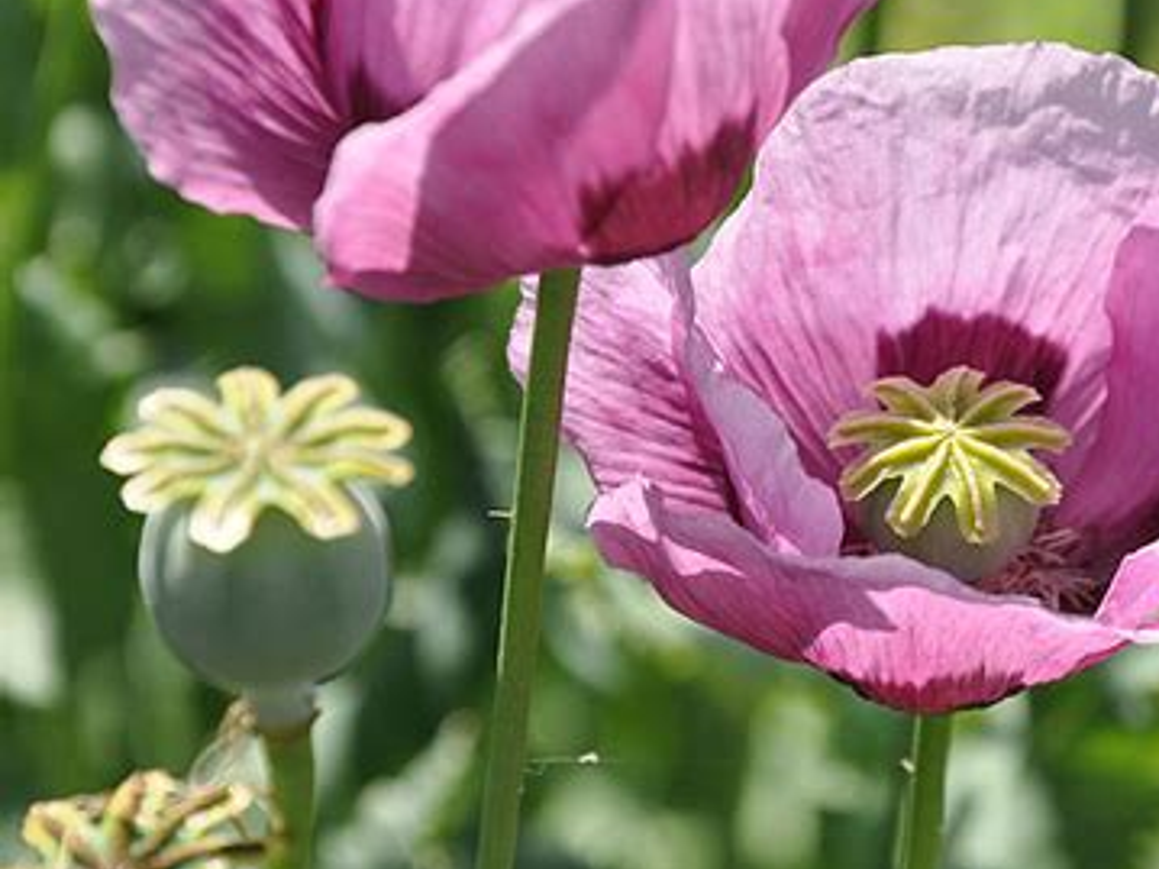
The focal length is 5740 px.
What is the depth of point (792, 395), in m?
0.696
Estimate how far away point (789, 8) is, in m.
0.597
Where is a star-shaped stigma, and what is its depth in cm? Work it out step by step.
Pixel: (259, 453)
Opposite edges: (101, 460), (408, 440)
Size in pixels = sqrt((408 - 101)^2 + (460 - 440)^2) = 308 px
Physical size ≈ 3.6 cm
Distance from the camera = focal length * physical size / size in pixels = 5740 * 3.6 / 308 = 67.1 cm
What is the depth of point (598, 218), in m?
0.602
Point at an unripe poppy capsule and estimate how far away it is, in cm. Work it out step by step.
Pixel: (266, 599)
Opposite edges: (146, 599), (385, 596)
Size in pixels = sqrt((385 - 146)^2 + (599 - 596)^2) = 239 px
Physical size ≈ 2.8 cm
Distance from the camera = focal length * physical size / size in pixels = 5740 * 2.8 / 239 = 67.2 cm
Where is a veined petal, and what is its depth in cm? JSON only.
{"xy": [944, 227], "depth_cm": 69.0}
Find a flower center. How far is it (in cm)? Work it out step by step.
Pixel: (950, 470)
Opposite edges: (831, 444), (1060, 492)
Size in pixels = sqrt((1060 - 831)^2 + (492 - 444)^2) = 234 px
Physical size ≈ 2.7 cm
Distance from the camera = focal length * physical size / size in pixels = 5740 * 2.7 / 234 = 66.2 cm
